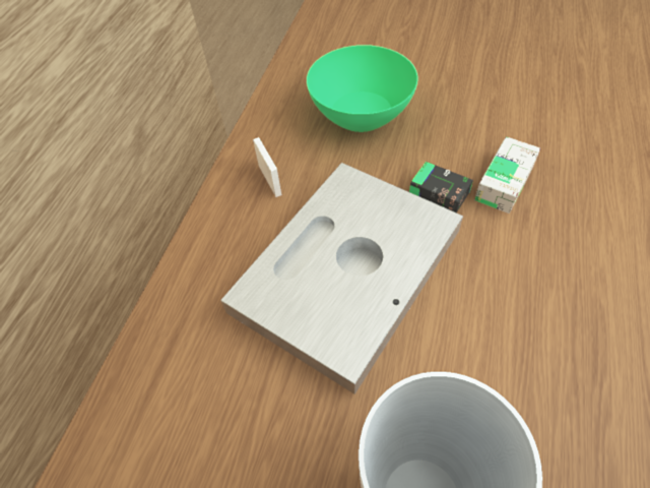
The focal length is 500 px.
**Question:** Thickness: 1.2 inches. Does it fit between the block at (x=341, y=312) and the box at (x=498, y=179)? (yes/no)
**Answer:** Yes

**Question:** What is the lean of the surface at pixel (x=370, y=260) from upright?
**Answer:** ~90 deg

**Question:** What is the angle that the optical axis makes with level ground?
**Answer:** ~54 deg

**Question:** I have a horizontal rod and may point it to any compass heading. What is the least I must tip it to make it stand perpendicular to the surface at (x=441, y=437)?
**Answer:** ~12 deg

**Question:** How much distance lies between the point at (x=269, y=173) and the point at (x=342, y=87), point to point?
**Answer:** ~7.6 inches

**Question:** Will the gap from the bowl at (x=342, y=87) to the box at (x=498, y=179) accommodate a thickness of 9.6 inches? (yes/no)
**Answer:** No

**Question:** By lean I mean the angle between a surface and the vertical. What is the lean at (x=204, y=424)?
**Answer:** ~90 deg

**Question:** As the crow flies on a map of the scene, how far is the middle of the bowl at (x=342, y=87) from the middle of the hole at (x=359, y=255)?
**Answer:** ~9.6 inches

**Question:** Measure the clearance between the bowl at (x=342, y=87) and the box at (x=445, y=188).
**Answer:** ~2.7 inches

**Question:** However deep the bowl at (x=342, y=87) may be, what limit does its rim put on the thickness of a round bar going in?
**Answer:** ~5.3 inches

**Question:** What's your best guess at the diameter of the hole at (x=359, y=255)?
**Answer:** ~1.9 inches

